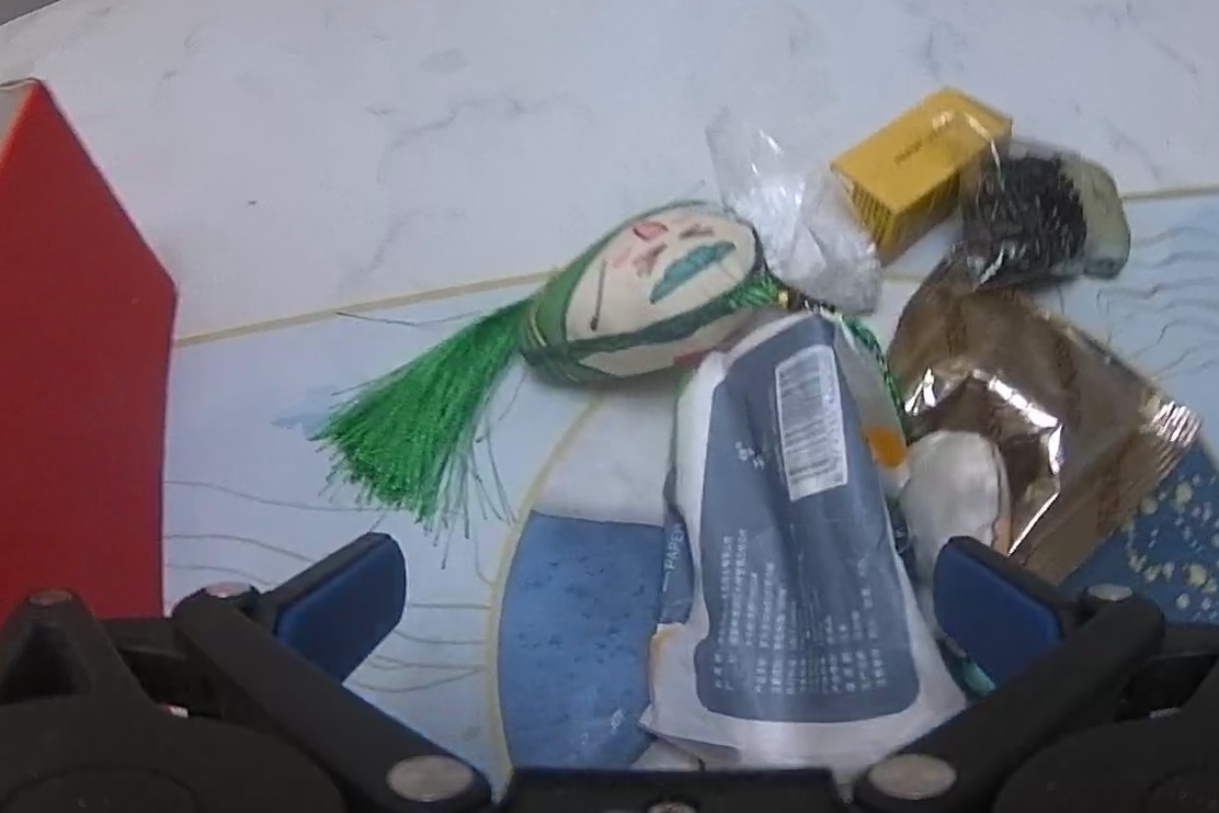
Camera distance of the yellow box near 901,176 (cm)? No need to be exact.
26 centimetres.

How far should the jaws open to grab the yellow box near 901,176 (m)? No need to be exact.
0.04 metres.

